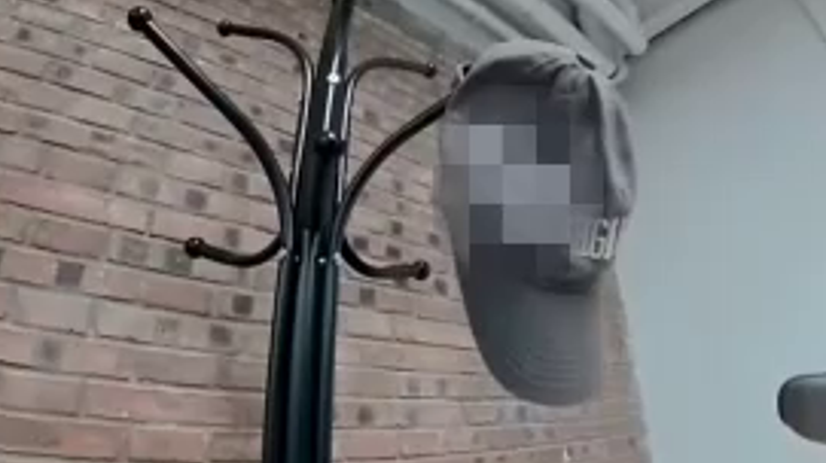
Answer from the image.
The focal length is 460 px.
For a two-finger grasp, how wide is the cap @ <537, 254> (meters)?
0.112 m
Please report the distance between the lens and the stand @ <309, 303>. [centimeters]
35.8 cm
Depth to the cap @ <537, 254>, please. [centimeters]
27.7 cm
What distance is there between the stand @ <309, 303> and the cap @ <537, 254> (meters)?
0.186 m
